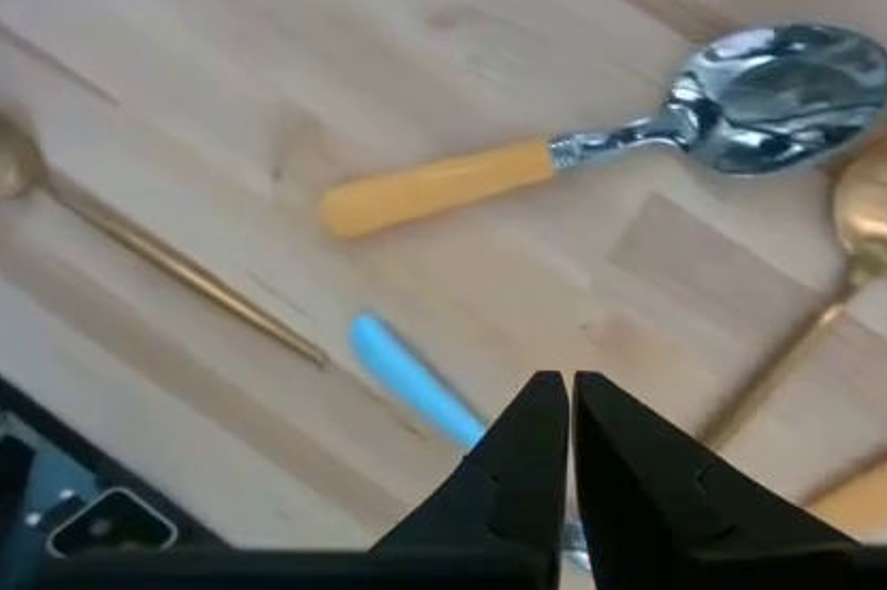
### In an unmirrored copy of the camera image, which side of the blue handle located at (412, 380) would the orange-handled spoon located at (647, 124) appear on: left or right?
right

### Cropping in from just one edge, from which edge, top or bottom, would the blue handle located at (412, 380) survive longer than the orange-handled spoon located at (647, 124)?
top

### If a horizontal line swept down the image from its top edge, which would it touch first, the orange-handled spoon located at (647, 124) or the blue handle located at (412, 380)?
the orange-handled spoon

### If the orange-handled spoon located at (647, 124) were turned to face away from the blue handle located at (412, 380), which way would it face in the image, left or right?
right

